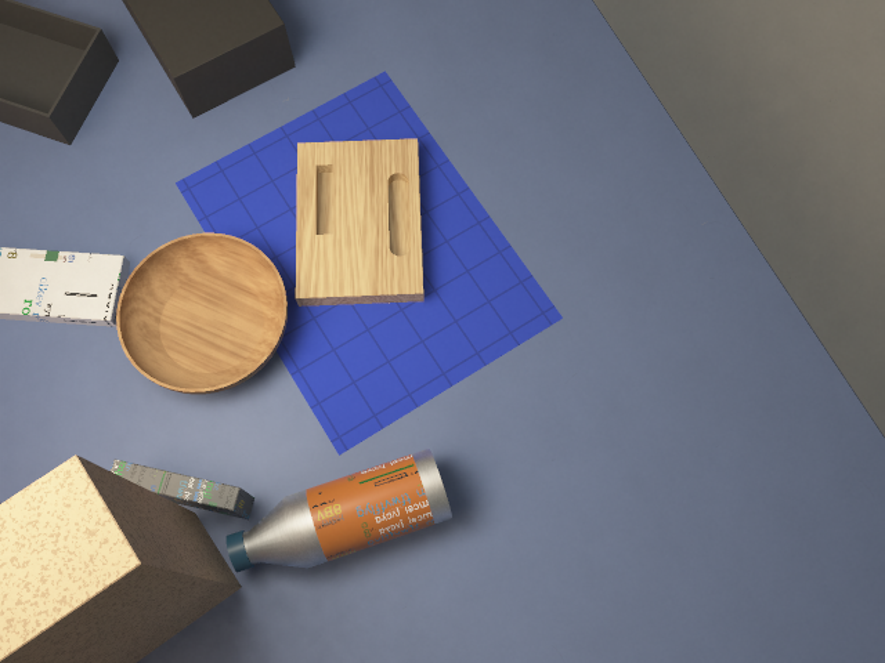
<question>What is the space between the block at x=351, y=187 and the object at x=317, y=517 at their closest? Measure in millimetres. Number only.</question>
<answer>141</answer>
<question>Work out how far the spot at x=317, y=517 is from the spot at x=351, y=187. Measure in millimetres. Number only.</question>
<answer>307</answer>
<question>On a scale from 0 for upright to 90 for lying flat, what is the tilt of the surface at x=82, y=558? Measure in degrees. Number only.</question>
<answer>90</answer>
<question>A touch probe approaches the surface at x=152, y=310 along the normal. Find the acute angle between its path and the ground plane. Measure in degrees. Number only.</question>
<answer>58</answer>
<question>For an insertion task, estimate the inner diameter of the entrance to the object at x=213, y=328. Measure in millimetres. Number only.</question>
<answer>140</answer>
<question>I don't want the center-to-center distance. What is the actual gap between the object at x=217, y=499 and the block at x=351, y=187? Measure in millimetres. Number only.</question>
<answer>174</answer>
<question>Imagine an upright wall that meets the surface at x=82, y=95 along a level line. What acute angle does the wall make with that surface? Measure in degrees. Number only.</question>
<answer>0</answer>
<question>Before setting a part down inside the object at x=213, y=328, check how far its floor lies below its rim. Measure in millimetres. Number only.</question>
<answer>34</answer>
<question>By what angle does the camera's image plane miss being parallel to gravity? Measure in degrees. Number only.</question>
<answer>71</answer>
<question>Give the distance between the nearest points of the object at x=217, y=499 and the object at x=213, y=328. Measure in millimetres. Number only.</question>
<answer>68</answer>
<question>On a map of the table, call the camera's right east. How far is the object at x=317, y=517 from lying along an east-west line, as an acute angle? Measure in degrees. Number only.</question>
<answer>19</answer>
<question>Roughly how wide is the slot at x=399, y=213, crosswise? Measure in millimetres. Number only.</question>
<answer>19</answer>
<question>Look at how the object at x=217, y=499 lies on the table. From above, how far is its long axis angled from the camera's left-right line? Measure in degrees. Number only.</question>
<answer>12</answer>
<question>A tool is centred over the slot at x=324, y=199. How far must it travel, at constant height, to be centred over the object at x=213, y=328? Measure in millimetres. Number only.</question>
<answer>150</answer>
